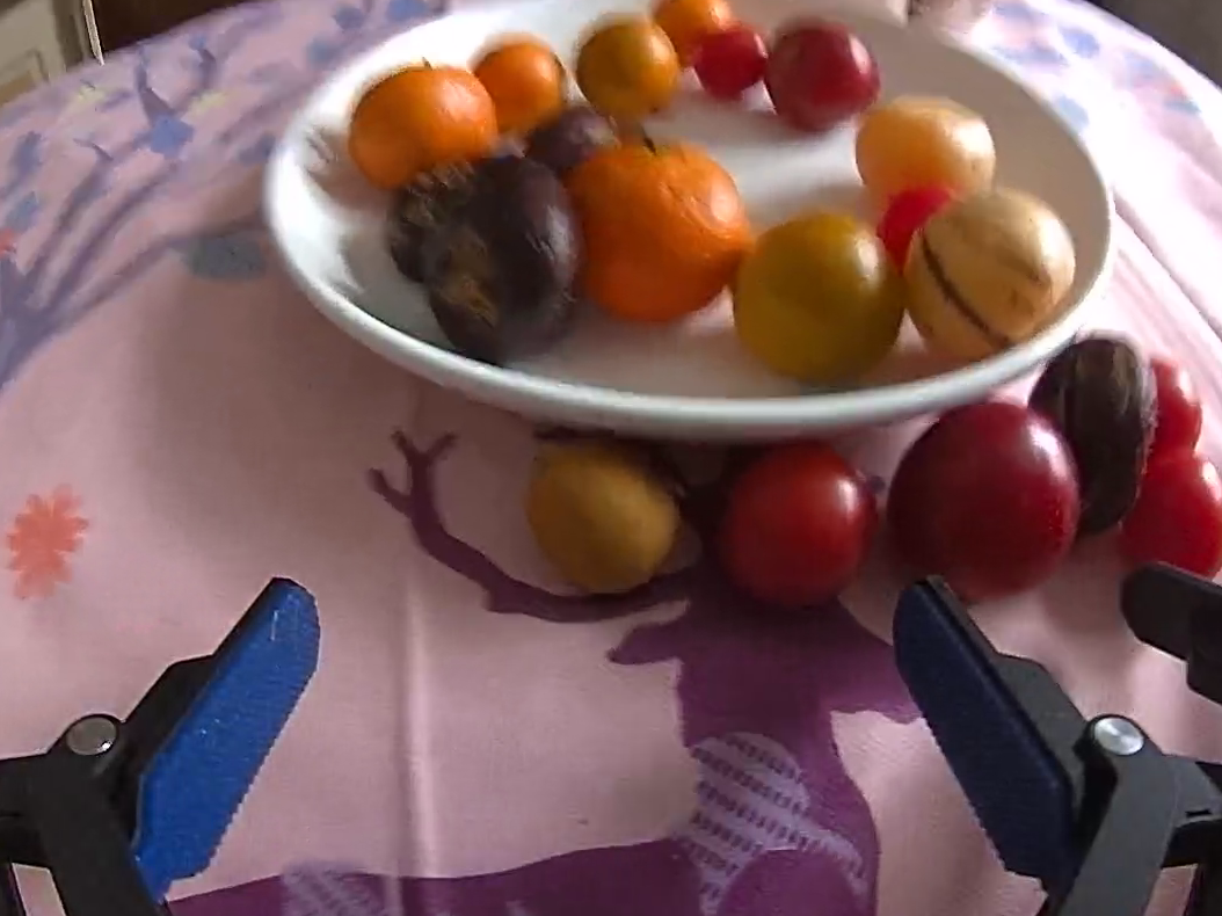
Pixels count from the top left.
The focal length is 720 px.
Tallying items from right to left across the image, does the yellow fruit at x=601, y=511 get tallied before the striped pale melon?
no
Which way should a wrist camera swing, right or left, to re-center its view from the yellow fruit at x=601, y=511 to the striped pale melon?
right
